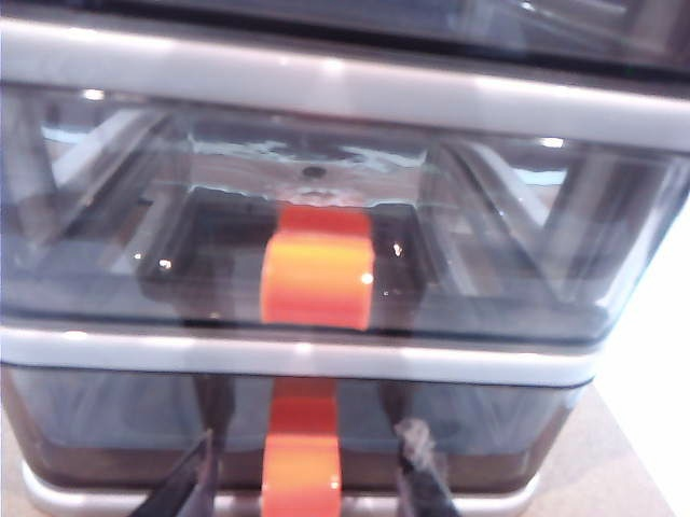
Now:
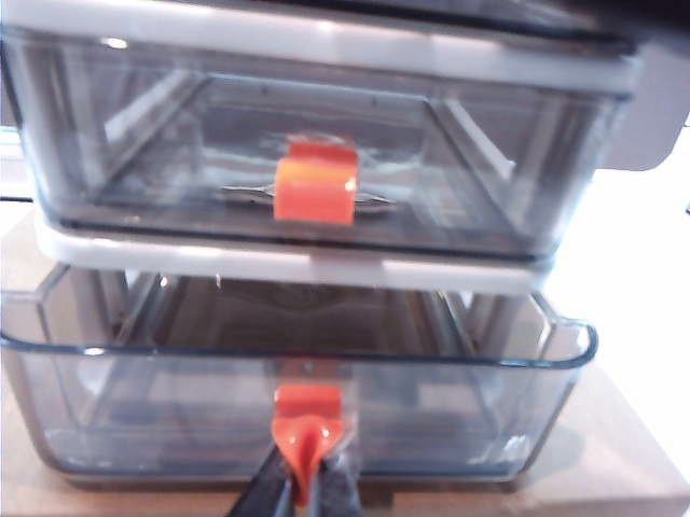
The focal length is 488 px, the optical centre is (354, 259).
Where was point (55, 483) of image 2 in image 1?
out of view
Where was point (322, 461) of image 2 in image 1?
on the gripper
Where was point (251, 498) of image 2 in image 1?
on the gripper
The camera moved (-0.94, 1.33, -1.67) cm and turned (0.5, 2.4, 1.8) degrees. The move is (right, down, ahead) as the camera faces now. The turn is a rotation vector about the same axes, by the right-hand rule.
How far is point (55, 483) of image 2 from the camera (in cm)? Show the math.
In image 1: out of view, so can't triangulate
Estimated depth ≈ 12.1 cm
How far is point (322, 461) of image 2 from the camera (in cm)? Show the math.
In image 1: it moves with the camera, so can't triangulate
Estimated depth ≈ 8.7 cm
